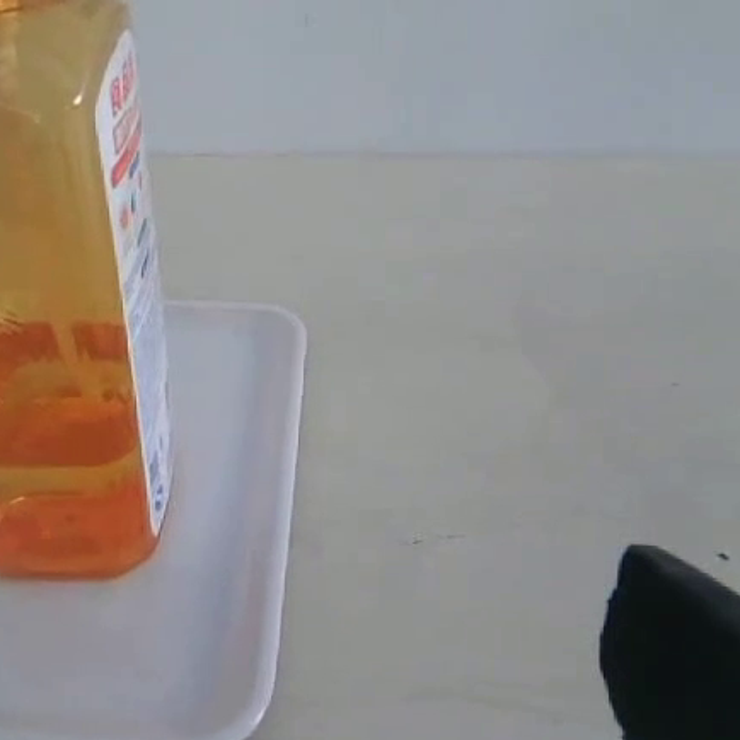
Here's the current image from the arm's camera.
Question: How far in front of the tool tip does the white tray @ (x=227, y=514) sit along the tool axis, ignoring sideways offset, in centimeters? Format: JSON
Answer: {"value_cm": 21.1}

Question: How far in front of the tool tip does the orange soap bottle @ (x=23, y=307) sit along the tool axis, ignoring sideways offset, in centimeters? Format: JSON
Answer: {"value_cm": 14.5}

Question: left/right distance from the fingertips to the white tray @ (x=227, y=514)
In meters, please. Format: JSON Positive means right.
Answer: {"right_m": -0.017}

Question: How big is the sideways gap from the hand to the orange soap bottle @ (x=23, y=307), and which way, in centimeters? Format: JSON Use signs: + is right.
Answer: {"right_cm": -7.4}

